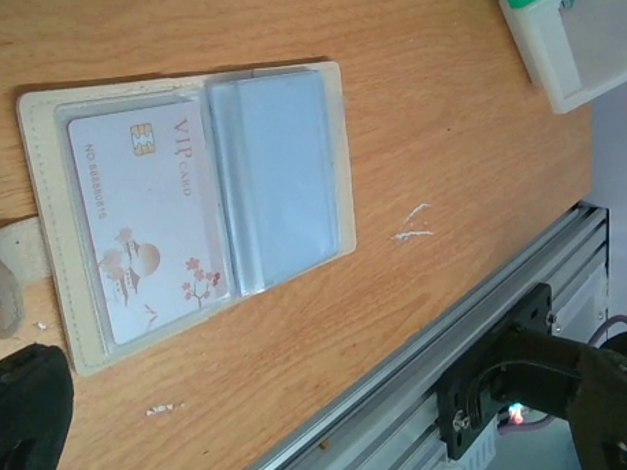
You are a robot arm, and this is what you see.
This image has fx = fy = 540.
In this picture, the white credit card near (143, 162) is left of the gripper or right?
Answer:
left
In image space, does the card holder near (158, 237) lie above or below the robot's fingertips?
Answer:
above
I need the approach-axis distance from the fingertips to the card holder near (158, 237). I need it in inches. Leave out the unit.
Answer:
4.2
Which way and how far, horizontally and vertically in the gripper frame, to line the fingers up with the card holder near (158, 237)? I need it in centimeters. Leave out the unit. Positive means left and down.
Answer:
6.4, 3.7
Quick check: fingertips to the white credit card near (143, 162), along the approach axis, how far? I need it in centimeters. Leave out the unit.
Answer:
11.4
